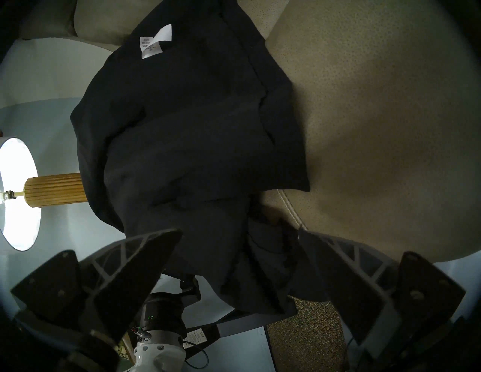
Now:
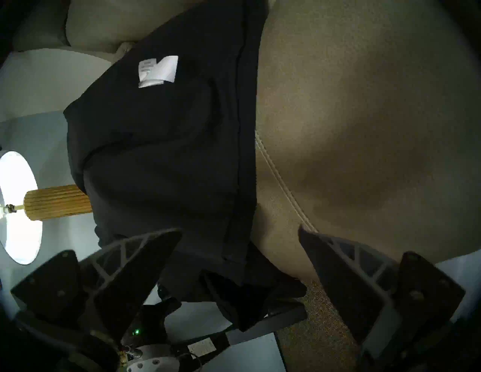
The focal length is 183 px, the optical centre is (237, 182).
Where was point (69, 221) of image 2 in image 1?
[67, 209]
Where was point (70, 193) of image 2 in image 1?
[69, 182]
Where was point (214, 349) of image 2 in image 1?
[205, 339]
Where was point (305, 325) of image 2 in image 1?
[294, 321]
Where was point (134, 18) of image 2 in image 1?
[142, 13]
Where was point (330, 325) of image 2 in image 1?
[319, 322]
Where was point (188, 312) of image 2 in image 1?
hidden
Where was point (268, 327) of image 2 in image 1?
[257, 321]
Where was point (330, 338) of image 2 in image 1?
[318, 335]
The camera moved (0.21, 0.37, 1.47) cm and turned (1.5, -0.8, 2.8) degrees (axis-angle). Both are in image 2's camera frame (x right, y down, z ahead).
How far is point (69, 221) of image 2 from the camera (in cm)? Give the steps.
Match in image 1: (67, 209)
Lens distortion: too large to triangulate
Depth by eye: about 84.5 cm
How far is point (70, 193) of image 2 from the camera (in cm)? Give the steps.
Match in image 1: (69, 182)
Lens distortion: too large to triangulate
Depth by eye: about 58.8 cm
